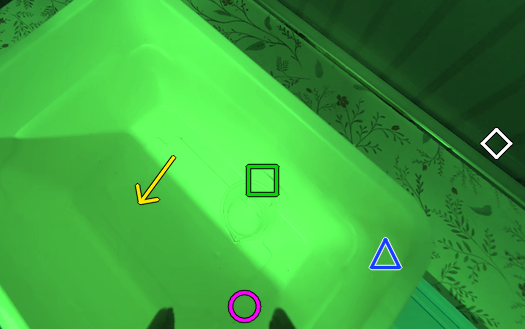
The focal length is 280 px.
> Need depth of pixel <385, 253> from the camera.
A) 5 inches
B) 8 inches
B
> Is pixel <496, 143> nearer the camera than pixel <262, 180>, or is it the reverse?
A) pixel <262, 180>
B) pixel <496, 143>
A
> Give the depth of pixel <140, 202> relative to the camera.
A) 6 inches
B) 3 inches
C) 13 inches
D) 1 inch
C
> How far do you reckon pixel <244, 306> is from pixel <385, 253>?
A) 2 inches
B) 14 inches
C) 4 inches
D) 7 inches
D
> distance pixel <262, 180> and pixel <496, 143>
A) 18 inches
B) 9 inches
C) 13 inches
C
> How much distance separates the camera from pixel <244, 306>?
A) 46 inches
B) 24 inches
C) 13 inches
C
